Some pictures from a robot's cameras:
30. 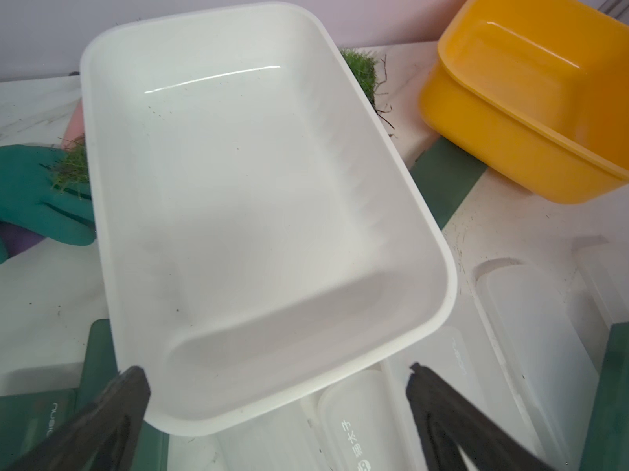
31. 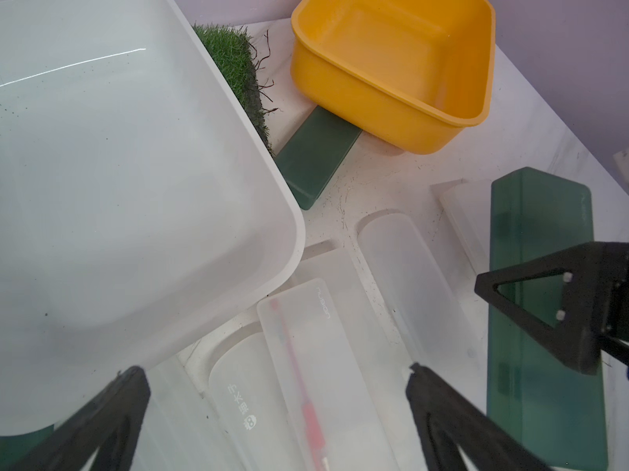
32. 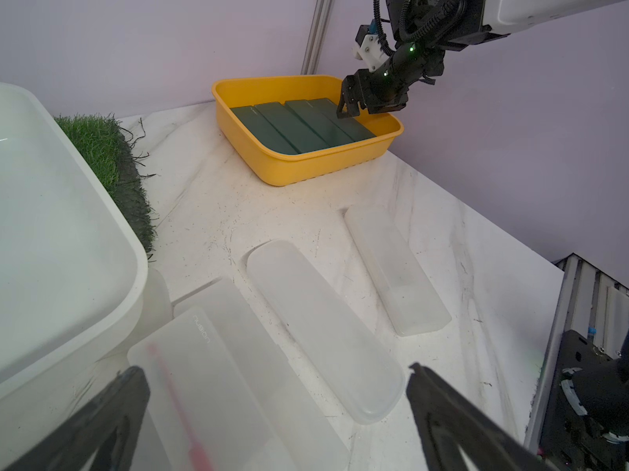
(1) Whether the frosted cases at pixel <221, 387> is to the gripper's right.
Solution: No
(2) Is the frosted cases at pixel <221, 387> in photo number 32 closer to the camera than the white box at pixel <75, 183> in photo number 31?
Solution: Yes
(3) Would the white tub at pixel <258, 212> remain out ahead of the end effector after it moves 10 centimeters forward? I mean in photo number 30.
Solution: Yes
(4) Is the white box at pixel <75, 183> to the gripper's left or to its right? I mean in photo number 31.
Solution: left
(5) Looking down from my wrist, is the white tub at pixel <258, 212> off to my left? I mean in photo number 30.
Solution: Yes
